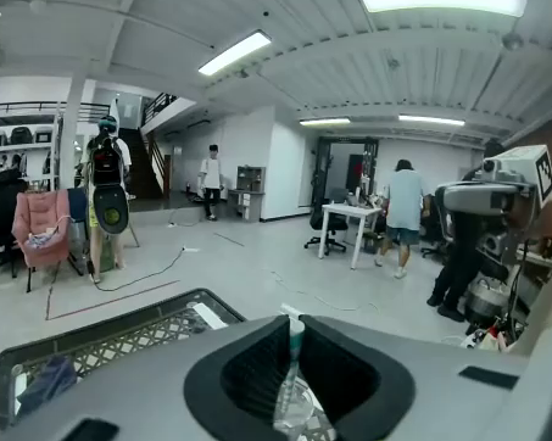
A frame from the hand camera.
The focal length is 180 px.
Which one's nearer, the surface at (150, 206) or the spot located at (293, 335)? Tell me briefly.
The spot located at (293, 335), it seems.
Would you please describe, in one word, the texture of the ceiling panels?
Ribbed
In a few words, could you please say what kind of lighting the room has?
Bright overhead ceiling lights
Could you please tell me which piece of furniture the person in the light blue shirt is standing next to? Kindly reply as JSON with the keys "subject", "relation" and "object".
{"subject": "person in the light blue shirt", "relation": "next to", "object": "white table"}
